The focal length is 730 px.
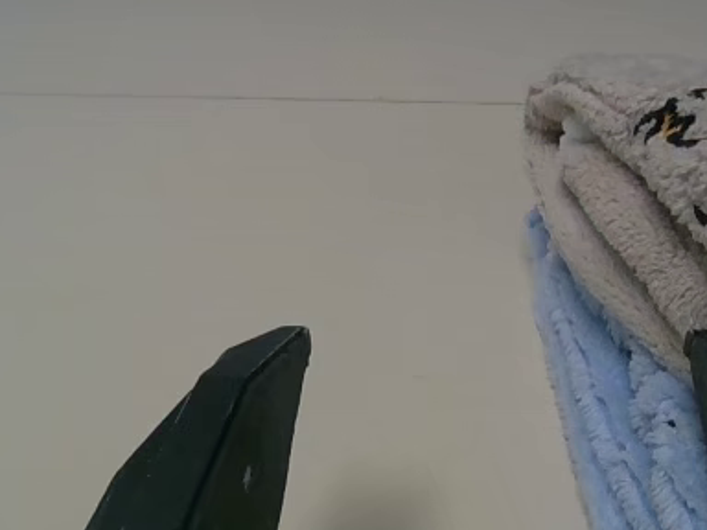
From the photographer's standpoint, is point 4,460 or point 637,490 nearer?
point 637,490

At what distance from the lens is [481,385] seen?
0.19m

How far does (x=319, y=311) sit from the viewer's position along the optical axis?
0.718 feet

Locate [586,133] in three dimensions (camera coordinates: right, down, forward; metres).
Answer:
(0.058, -0.033, 0.177)

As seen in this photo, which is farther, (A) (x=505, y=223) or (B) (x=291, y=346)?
(A) (x=505, y=223)

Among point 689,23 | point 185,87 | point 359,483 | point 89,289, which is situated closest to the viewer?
point 359,483

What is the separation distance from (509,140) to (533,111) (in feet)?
0.42

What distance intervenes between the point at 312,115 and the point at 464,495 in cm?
24.9

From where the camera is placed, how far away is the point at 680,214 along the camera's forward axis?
0.12 meters

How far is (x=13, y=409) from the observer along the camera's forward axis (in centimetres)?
18.6

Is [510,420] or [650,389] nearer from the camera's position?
[650,389]

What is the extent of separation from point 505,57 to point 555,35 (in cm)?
7.0

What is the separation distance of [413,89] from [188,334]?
0.24 m

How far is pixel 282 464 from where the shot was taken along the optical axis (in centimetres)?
10.9

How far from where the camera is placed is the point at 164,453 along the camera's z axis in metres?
0.09

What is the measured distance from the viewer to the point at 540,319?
20.9 cm

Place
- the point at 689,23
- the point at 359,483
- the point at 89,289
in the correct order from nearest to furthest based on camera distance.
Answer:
the point at 359,483
the point at 89,289
the point at 689,23

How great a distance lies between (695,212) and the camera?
0.12 m

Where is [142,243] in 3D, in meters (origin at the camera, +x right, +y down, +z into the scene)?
(-0.072, -0.007, 0.258)

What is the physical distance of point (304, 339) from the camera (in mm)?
121

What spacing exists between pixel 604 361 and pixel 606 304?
0.02m

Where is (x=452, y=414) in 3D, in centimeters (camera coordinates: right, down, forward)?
(2.5, 3.8, 17.9)

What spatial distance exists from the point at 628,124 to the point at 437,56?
1.042ft
